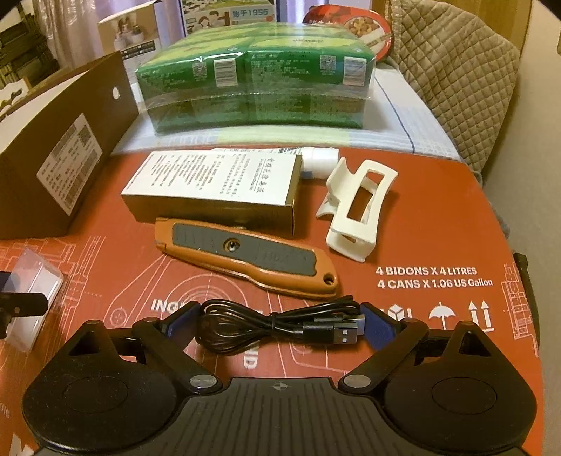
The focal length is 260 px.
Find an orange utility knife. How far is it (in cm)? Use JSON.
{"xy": [279, 265], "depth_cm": 16.2}
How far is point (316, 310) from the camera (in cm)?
12.8
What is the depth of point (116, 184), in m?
0.248
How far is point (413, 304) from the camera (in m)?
0.160
